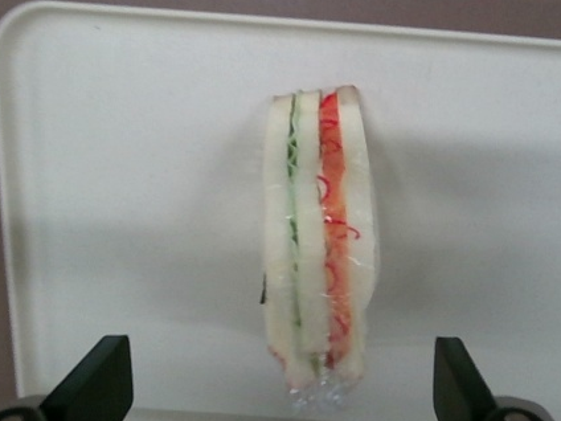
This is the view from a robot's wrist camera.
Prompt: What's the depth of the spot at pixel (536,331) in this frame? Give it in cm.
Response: Approximately 30.5 centimeters

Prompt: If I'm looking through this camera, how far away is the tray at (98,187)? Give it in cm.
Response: Approximately 30.5 centimeters

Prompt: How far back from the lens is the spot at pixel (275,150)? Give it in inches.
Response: Approximately 10.2 inches

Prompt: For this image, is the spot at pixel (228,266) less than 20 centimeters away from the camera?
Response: No

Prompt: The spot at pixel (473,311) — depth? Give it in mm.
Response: Approximately 305 millimeters

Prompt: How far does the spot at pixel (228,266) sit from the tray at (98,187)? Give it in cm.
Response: Approximately 8.8 centimeters

